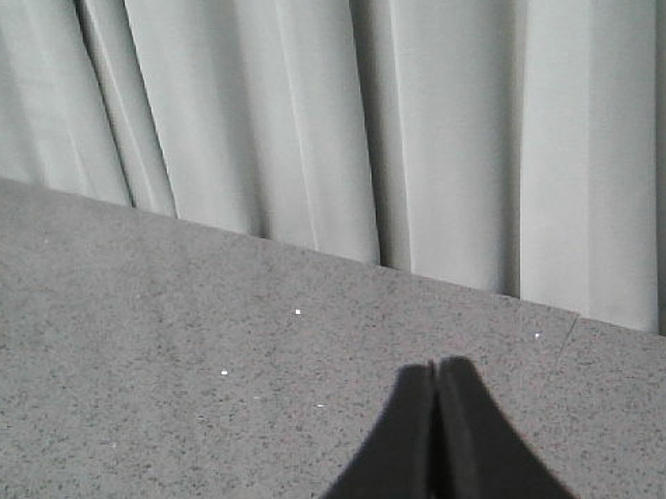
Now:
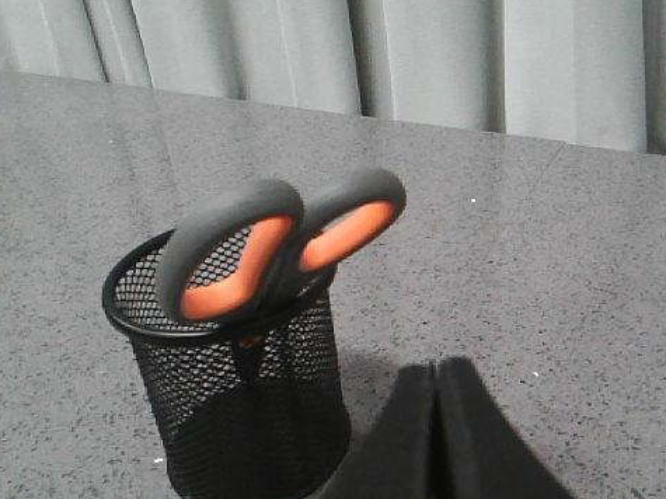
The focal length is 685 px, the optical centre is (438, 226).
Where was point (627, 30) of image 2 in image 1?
[641, 220]
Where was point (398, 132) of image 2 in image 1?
[416, 292]
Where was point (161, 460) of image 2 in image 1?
out of view
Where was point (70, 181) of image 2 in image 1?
[100, 353]
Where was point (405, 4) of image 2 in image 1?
[427, 175]
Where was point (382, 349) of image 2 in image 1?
out of view
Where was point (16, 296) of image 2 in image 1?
out of view
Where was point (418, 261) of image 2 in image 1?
hidden
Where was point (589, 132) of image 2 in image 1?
[602, 307]
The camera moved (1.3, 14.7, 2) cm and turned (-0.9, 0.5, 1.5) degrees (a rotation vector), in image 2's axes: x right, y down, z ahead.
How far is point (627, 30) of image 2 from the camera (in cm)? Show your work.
In image 1: (641, 220)
Lens distortion: small
With the camera's turn undone = (641, 220) rotated by (0.9, -0.5, -1.5) degrees = (634, 204)
Parallax in y = 204 - 30 = 174 px
Pixels from centre = 204 - 226 = -22 px
Depth = (focal length · move down - pixels from centre · move ahead) / parallax = (685 · 14.7 - (-22) · 2) / 174 = (10069.5 - (-44)) / 174 = 10113.5 / 174 = 58.1 cm
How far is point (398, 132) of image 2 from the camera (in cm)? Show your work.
In image 1: (416, 292)
Lens distortion: small
With the camera's turn undone = (416, 292) rotated by (0.9, -0.5, -1.5) degrees = (412, 282)
Parallax in y = 282 - 132 = 150 px
Pixels from centre = 282 - 226 = 56 px
Depth = (focal length · move down - pixels from centre · move ahead) / parallax = (685 · 14.7 - 56 · 2) / 150 = (10069.5 - 112) / 150 = 9957.5 / 150 = 66.4 cm
